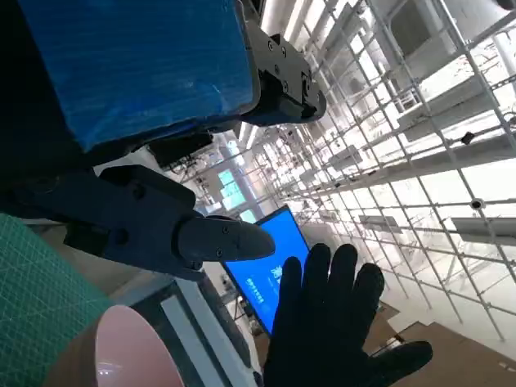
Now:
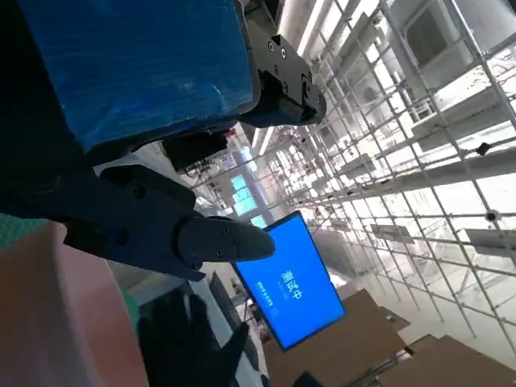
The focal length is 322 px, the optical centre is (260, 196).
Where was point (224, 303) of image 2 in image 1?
[213, 301]
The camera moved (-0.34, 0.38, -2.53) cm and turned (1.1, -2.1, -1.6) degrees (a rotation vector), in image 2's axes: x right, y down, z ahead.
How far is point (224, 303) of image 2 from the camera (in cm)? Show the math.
Same point in image 1: (213, 301)
Lens distortion: small
Without the rotation = (213, 301) rotated by (-1.1, 2.1, 1.6) degrees = (222, 306)
Parallax in y = 306 - 303 = 3 px, too small to triangulate
Depth ≈ 121.7 cm
